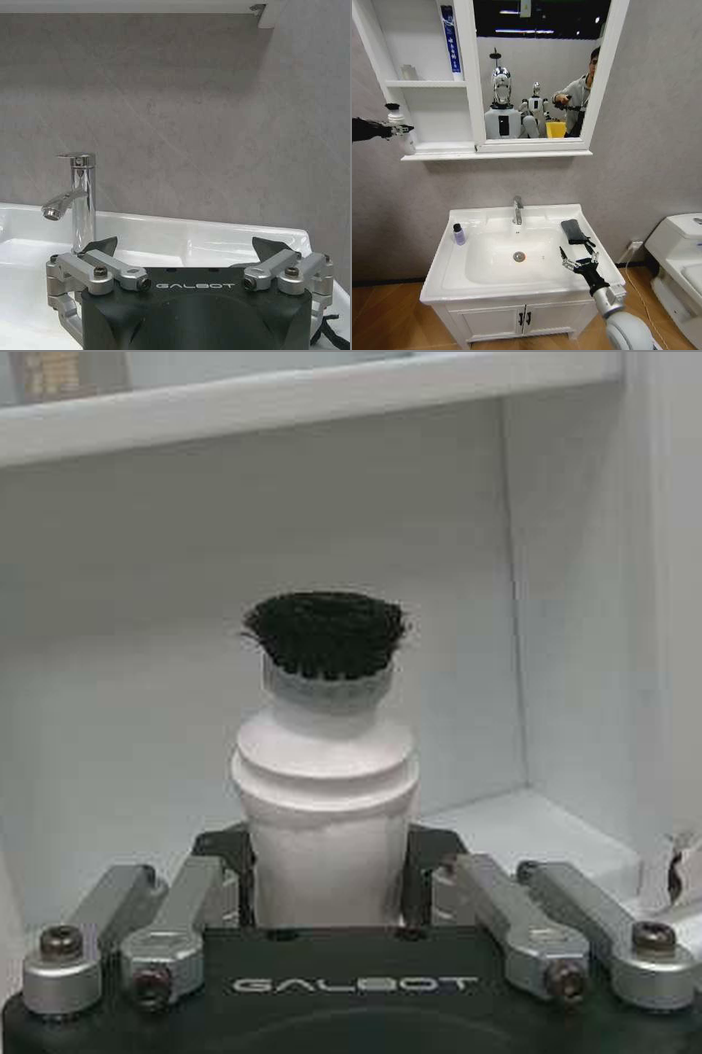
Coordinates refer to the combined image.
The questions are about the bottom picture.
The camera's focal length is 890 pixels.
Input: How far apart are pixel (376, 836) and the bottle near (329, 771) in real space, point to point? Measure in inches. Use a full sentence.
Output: The segment joining pixel (376, 836) and the bottle near (329, 771) has a length of 0.7 in.
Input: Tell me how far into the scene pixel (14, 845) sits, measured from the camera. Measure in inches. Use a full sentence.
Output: From the viewpoint of this photo, pixel (14, 845) is 15.0 in away.
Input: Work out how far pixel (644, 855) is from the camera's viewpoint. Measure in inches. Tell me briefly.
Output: Pixel (644, 855) appears at a camera distance of 15.5 in.
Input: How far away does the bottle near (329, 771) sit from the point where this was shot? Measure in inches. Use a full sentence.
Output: From the lens, the bottle near (329, 771) is about 6.9 in away.
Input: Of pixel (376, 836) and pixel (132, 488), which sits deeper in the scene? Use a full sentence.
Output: Of pixel (376, 836) and pixel (132, 488), the camera is farther from pixel (132, 488).
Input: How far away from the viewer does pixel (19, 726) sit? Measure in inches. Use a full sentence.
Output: As far as I can tell, pixel (19, 726) is 14.6 in from the camera.
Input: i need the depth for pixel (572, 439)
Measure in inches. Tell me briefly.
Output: Measured from the camera, pixel (572, 439) is 14.7 in away.
